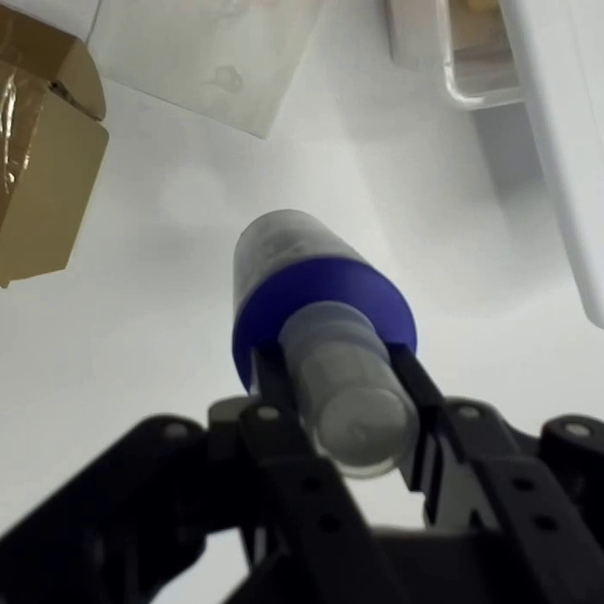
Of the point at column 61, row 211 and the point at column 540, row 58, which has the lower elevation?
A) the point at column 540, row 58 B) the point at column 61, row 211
B
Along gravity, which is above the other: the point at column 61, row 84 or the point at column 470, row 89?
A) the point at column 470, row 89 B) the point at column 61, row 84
A
